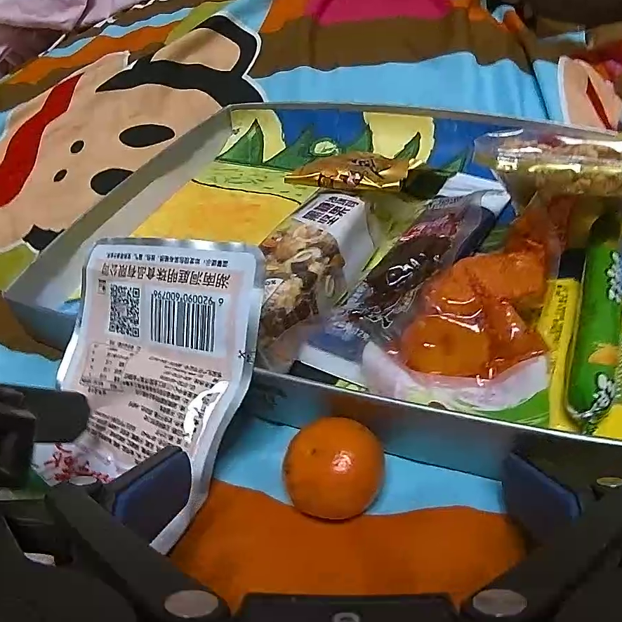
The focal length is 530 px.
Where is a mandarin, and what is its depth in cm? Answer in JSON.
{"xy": [333, 466], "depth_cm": 15.8}
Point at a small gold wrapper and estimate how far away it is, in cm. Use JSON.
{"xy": [352, 170], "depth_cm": 27.2}
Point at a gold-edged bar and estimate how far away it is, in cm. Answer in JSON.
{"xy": [572, 168], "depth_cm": 19.5}
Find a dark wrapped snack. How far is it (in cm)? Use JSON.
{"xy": [411, 262], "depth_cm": 22.7}
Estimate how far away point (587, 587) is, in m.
0.06
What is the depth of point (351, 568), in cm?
14.1
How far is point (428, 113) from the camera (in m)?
0.35
